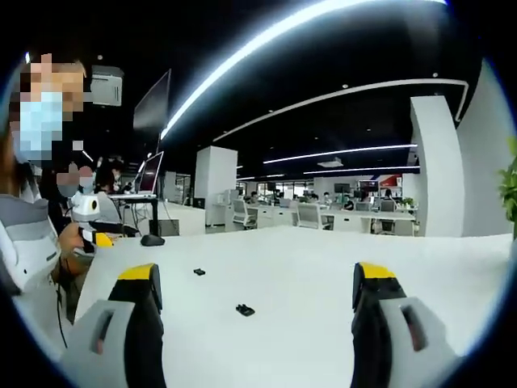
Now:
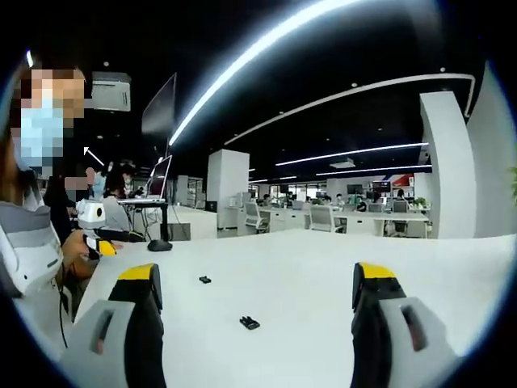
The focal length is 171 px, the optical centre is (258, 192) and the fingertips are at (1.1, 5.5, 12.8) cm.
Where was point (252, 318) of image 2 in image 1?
[247, 305]
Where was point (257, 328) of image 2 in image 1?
[252, 314]
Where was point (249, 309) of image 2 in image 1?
[244, 299]
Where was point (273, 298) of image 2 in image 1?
[266, 289]
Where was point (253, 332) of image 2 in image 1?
[249, 319]
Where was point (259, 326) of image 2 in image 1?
[254, 312]
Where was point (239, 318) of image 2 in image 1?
[235, 306]
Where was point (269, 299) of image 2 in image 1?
[262, 290]
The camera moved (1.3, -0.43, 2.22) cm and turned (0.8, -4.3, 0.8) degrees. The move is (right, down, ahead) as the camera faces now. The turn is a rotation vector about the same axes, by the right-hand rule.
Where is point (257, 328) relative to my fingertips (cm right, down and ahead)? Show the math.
Same point in image 1: (252, 314)
Lens distortion: too large to triangulate
Depth by eye ≈ 20.1 cm
Right of the camera ≈ -0.2 cm
Down from the camera ≈ 21.0 cm
From the fingertips = (right, down, depth) - fingertips = (-0.2, 21.0, 20.1) - (1.1, 5.5, 12.8) = (-1.3, 15.5, 7.3) cm
Between the fingers? no
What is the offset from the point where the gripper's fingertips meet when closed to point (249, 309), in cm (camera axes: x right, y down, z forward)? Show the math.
Same point in image 1: (244, 299)
Lens distortion: too large to triangulate
Depth by eye ≈ 25.7 cm
Right of the camera ≈ -1.7 cm
Down from the camera ≈ 21.2 cm
From the fingertips = (right, down, depth) - fingertips = (-1.7, 21.2, 25.7) - (1.1, 5.5, 12.8) = (-2.8, 15.7, 12.9) cm
Between the fingers? no
